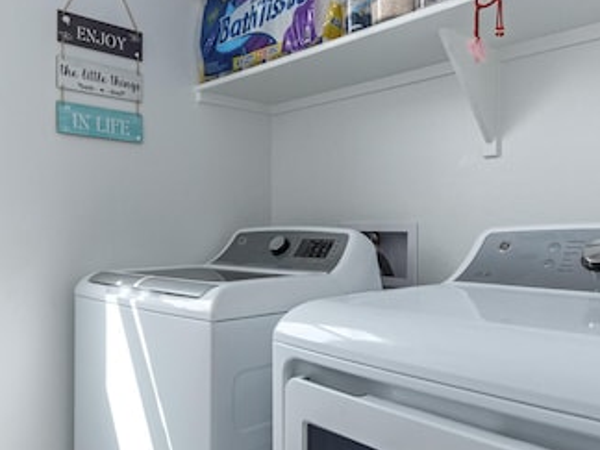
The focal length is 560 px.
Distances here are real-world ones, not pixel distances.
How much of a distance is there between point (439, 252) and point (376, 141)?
0.44m

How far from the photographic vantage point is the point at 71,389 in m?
1.66

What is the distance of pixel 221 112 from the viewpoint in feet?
6.91

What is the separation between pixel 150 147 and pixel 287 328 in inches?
45.2

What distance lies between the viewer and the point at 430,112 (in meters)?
1.80

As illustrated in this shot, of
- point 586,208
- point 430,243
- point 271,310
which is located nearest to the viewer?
point 271,310

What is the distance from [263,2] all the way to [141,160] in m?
0.66

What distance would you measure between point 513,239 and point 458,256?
435 millimetres

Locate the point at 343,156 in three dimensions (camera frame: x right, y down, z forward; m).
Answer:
(0.15, -0.25, 2.03)

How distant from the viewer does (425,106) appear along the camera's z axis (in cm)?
181

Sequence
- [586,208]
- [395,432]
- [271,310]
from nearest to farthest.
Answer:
[395,432] → [271,310] → [586,208]

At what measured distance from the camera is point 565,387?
0.63m

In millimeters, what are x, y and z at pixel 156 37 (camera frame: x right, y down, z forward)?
(-509, -657, 1913)

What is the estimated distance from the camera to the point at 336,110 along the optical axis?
6.76ft

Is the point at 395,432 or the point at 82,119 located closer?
the point at 395,432

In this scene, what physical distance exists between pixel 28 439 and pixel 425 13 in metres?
1.59

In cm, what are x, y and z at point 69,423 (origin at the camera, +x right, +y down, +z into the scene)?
(-71, 61, 165)

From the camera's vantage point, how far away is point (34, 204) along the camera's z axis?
1.59 m

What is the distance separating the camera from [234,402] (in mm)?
1186

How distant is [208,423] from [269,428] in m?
0.17

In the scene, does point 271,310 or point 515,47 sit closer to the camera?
point 271,310

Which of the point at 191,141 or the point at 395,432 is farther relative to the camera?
the point at 191,141

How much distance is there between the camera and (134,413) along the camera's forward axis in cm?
134
